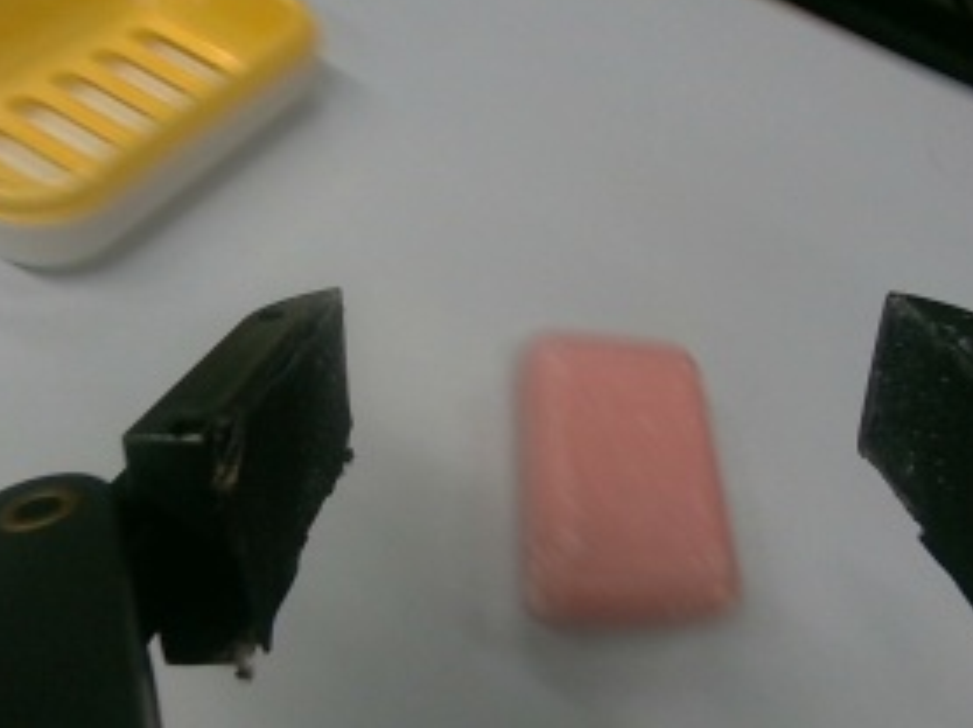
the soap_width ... 0.053 m
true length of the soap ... 0.078 m
